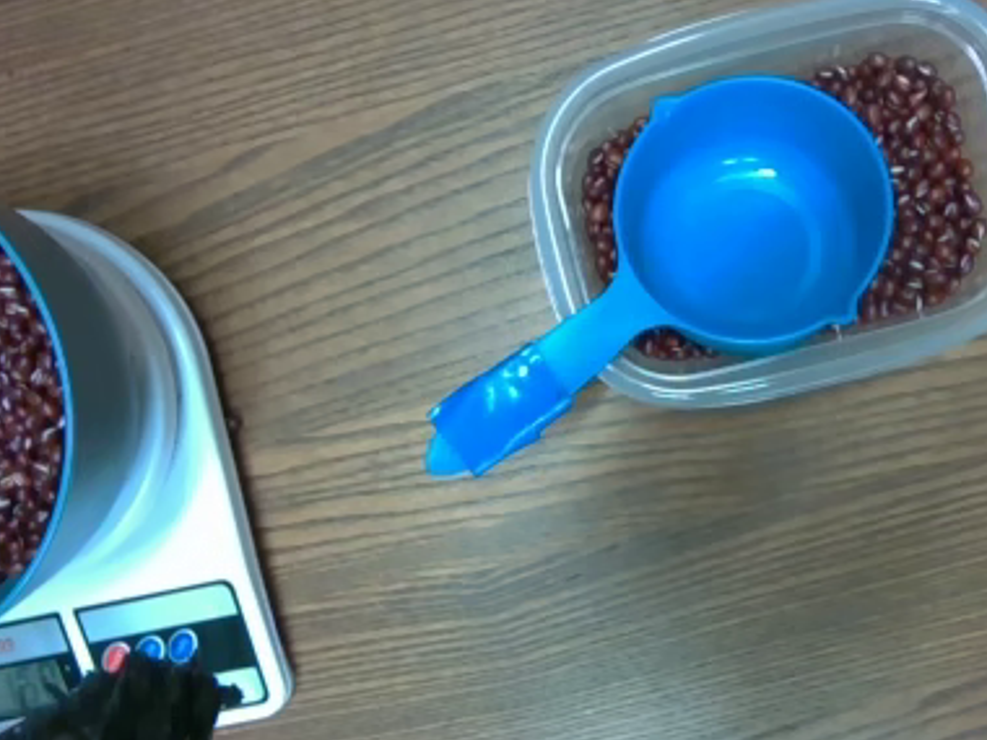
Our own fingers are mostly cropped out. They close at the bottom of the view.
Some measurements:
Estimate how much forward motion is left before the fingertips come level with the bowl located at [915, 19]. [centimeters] 21.8 centimeters along the approach axis.
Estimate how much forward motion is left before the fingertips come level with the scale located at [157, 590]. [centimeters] 20.0 centimeters along the approach axis.
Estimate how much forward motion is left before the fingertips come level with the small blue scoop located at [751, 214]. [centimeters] 23.8 centimeters along the approach axis.
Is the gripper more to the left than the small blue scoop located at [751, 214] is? yes
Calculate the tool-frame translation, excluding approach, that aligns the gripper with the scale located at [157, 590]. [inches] It's 7.4 inches to the left and 5.4 inches down in the gripper's frame.
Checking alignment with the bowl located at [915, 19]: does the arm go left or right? My answer: right.
